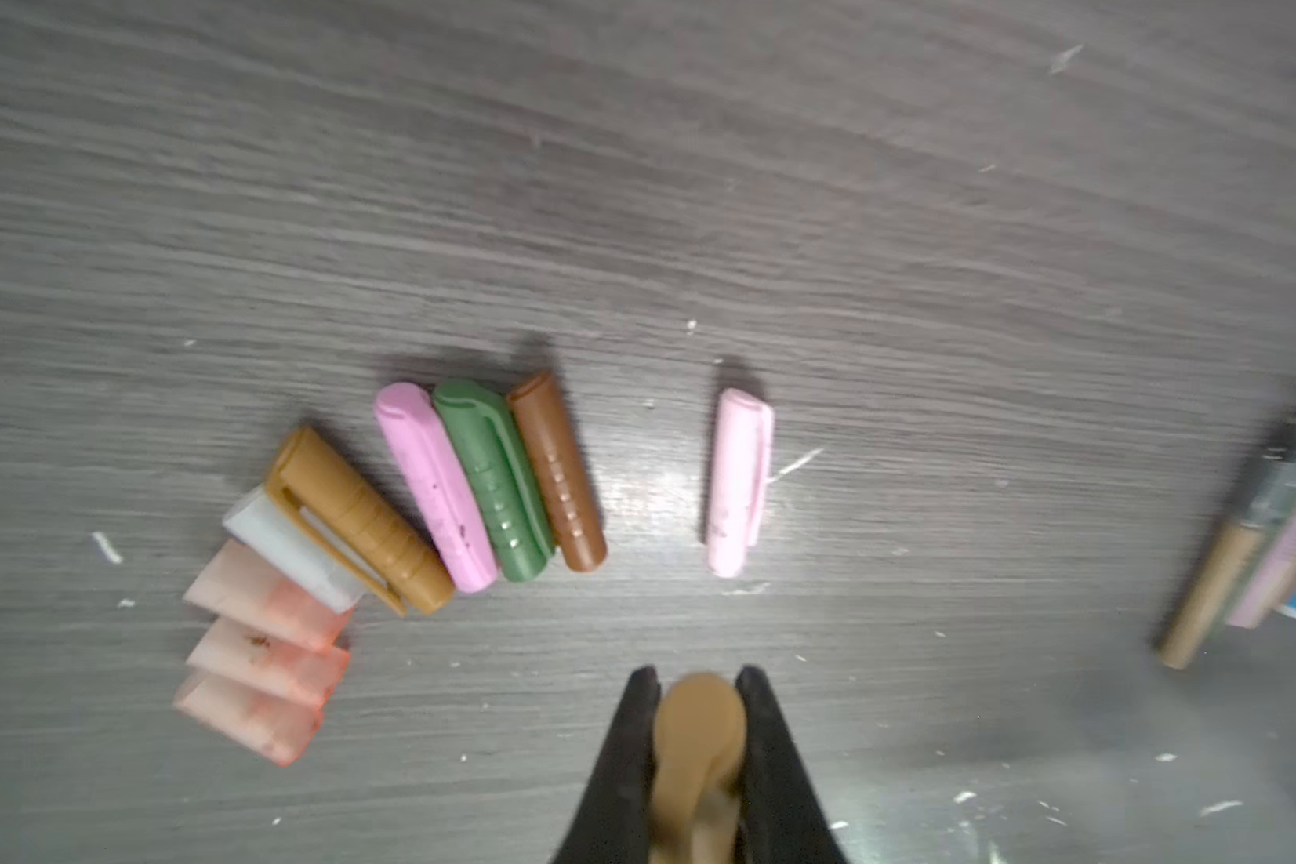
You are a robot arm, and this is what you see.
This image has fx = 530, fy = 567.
the lone pale pink plastic cap at pixel (739, 483) estimated length	2 inches
camera range to the stubby tan plastic pen cap at pixel (694, 736)	3 inches
depth at the lone pale pink plastic cap at pixel (739, 483)	6 inches
dist the stubby tan plastic pen cap at pixel (694, 736) to the lone pale pink plastic cap at pixel (739, 483)	3 inches
